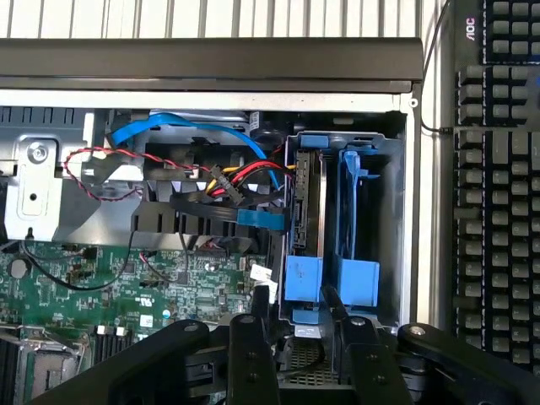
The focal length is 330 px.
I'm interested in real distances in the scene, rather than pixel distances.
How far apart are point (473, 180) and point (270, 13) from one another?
288 mm

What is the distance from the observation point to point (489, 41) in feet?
1.069

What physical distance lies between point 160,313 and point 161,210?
13.3cm

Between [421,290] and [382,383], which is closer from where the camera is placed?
[382,383]

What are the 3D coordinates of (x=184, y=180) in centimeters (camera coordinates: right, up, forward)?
(-6.8, 2.1, 26.3)

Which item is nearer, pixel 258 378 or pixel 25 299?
pixel 258 378

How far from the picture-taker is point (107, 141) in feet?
0.747

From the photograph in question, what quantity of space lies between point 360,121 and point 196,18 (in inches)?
11.66

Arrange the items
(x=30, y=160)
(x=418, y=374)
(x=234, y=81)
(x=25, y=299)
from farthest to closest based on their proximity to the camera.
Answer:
(x=25, y=299), (x=30, y=160), (x=234, y=81), (x=418, y=374)

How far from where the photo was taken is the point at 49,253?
0.359 m

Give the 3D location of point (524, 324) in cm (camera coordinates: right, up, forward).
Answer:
(23.4, -10.9, 30.1)

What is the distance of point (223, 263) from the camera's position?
1.121ft

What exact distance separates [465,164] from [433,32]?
0.527 feet

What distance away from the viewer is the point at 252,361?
8.1 centimetres

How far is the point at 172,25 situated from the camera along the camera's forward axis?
0.393m

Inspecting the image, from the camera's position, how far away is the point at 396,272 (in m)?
0.193

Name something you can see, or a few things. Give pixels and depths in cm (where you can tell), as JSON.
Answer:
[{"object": "blue carrier", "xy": [359, 212]}, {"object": "drive cage", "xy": [396, 212], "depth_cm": 21.3}, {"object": "disk", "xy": [308, 203], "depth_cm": 20.6}, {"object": "keyboard", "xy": [498, 212], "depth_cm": 30.5}]

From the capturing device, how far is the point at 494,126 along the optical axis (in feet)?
1.044
